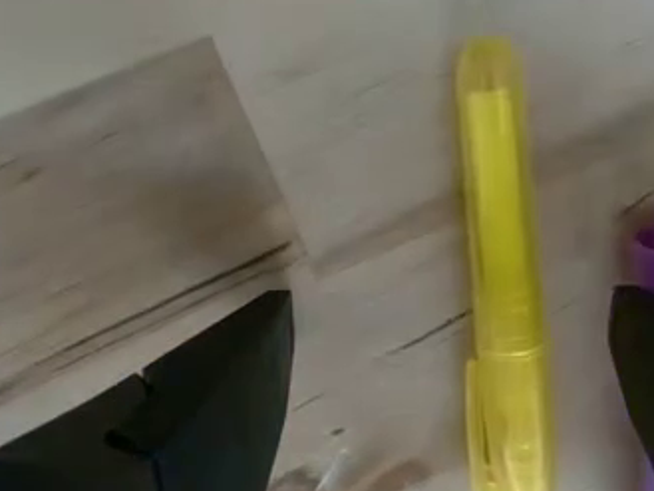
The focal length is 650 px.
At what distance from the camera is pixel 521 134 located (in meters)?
0.10

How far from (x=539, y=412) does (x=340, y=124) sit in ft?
0.20

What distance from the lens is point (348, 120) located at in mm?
106

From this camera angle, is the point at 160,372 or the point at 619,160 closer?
the point at 160,372

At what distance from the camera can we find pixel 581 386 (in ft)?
0.40

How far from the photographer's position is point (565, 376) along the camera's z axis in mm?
120

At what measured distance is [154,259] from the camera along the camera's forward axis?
0.11 metres

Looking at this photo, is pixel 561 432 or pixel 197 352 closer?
pixel 197 352

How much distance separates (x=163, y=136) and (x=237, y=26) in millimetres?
21

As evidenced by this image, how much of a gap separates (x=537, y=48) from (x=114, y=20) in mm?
69

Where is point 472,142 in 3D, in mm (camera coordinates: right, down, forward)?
(24, -17, 103)

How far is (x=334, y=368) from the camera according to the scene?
0.381ft

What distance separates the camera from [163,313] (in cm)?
11.2

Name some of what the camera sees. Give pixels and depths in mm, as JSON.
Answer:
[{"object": "yellow marker", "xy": [501, 271], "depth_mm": 108}]

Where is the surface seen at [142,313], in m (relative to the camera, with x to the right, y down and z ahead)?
(-0.030, 0.011, 0.111)

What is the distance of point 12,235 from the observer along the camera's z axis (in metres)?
0.11

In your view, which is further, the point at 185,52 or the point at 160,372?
the point at 185,52

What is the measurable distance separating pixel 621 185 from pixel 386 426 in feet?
0.20
